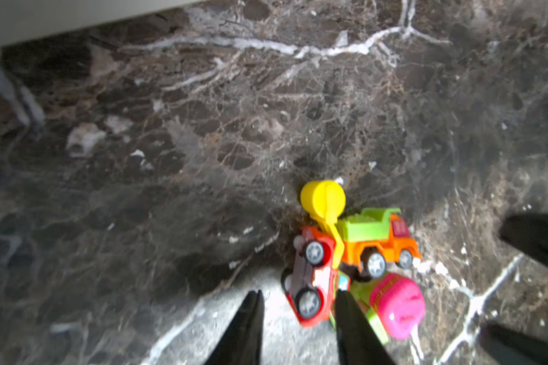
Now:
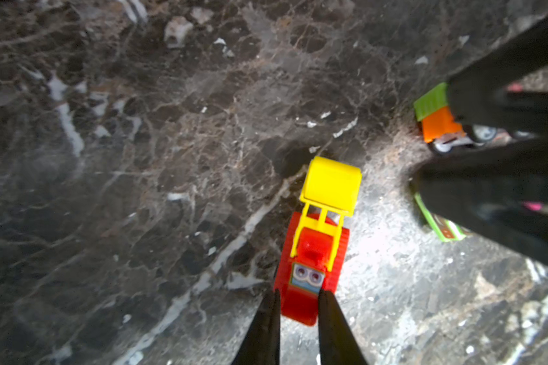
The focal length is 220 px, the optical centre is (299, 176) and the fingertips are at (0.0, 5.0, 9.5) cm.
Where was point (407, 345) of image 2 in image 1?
out of view
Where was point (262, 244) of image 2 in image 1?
out of view
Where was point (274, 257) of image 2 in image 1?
out of view
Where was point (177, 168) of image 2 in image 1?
[68, 294]
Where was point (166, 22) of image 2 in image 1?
[71, 128]
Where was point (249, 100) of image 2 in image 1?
[167, 216]
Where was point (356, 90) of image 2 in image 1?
[279, 206]
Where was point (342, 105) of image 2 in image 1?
[265, 220]
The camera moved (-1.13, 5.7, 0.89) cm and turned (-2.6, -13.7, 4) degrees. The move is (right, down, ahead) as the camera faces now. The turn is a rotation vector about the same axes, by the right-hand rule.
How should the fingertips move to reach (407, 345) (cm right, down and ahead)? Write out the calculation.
In image 1: out of view, so can't triangulate
Depth by eye ≈ 13.0 cm
Right of the camera ≈ 6.4 cm
Down from the camera ≈ 9.4 cm
From the fingertips = (right, down, depth) − fingertips = (6.4, 9.4, 13.0) − (0.0, 5.0, 9.5) = (6.4, 4.4, 3.5) cm
Between the fingers? no
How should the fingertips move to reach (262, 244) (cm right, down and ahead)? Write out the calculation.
In image 1: out of view, so can't triangulate
Depth by eye ≈ 12.2 cm
Right of the camera ≈ -2.1 cm
Down from the camera ≈ 3.5 cm
From the fingertips = (right, down, depth) − fingertips = (-2.1, 3.5, 12.2) − (0.0, 5.0, 9.5) = (-2.1, -1.5, 2.7) cm
Between the fingers? no
